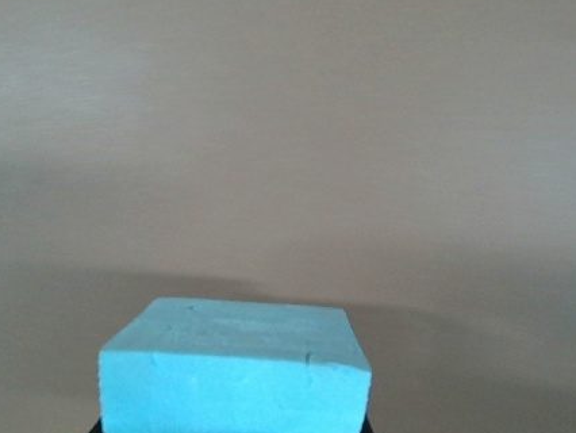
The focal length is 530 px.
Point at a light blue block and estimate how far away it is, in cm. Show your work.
Position in the image: (233, 402)
Opposite edges: (103, 424), (361, 424)
Size in the image = 361 - 103 = 258 px
Real size ≈ 6.2 cm
Distance = focal length · real size / size in the image = 530 · 6.2 / 258 = 12.7 cm
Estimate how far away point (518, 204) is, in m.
0.224
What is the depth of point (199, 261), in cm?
23.5
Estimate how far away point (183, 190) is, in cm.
23.2
